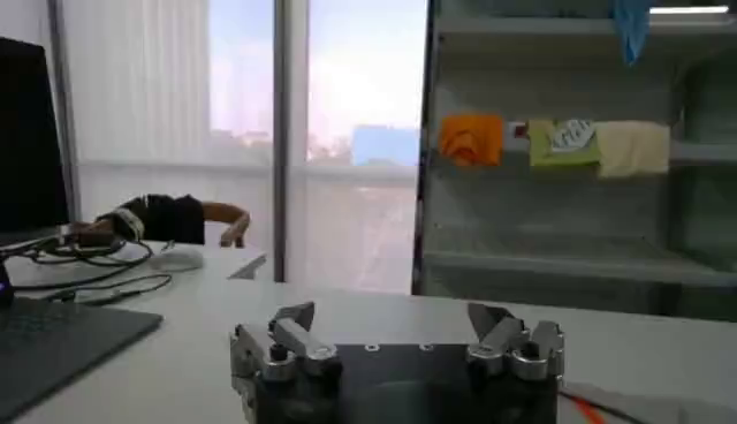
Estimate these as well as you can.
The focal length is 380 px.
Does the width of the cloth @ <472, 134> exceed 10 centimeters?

Yes.

